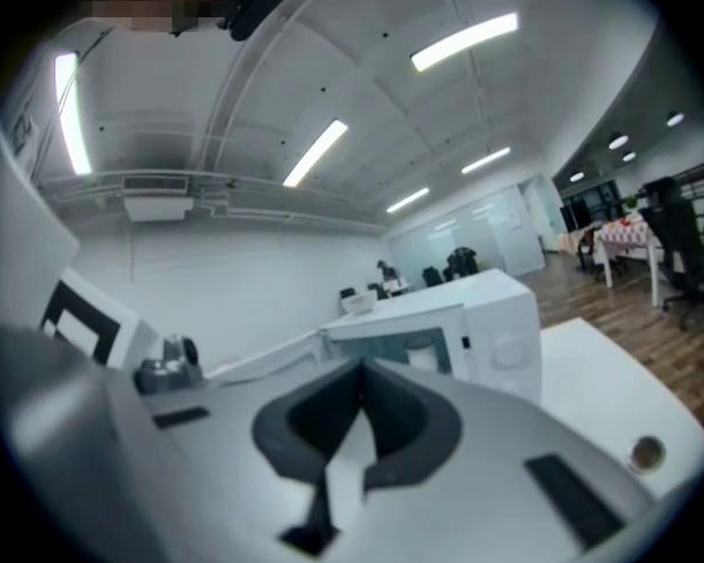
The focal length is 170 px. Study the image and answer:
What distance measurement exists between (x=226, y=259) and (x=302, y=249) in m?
1.590

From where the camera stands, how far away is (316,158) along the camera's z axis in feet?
6.353

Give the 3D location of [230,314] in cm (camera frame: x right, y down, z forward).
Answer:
(-197.7, 54.3, 249.4)

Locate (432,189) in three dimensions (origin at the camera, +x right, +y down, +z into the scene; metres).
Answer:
(2.538, -2.920, 4.794)

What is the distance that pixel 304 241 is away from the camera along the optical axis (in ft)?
12.636

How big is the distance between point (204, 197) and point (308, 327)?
289.3 centimetres

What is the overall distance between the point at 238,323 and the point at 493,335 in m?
3.186

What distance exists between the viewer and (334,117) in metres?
2.151

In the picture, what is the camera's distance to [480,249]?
160.91 inches

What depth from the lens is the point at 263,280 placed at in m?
3.015

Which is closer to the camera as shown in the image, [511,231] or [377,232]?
[511,231]

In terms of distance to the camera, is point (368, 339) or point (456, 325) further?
point (368, 339)

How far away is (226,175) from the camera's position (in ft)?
6.073

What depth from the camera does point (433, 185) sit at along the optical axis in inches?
186.01

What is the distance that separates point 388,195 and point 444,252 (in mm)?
2548

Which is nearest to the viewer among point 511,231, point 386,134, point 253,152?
point 253,152

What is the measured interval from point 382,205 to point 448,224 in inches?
88.66

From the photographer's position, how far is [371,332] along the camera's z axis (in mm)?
346

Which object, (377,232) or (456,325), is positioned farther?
(377,232)

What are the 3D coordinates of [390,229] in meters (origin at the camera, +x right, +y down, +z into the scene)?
(1.408, -1.922, 6.074)

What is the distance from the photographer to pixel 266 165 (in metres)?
2.716

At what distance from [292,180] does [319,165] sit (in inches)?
58.81

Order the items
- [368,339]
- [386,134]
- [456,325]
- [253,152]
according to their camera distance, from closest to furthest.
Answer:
[456,325] → [368,339] → [253,152] → [386,134]
